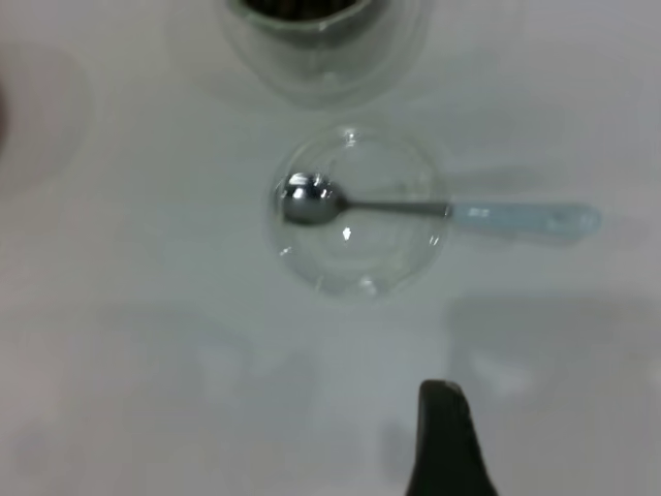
Estimate the camera's range to the spot at pixel x=20, y=392.
A: 92.4 cm B: 33.2 cm C: 55.3 cm

B: 33.2 cm

I want to know how far the spot at pixel x=385, y=267 is from the camera.
A: 31.4 cm B: 47.2 cm

A: 31.4 cm

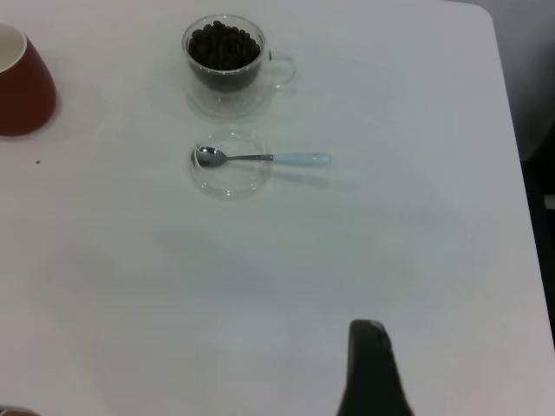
Estimate the camera's range to the spot at pixel x=120, y=108.
A: 58.7 cm B: 18.6 cm C: 104.3 cm D: 33.1 cm

A: 58.7 cm

I want to know how far the spot at pixel x=372, y=186 is from the camera.
A: 15.9 cm B: 29.7 cm C: 55.3 cm D: 103.0 cm

C: 55.3 cm

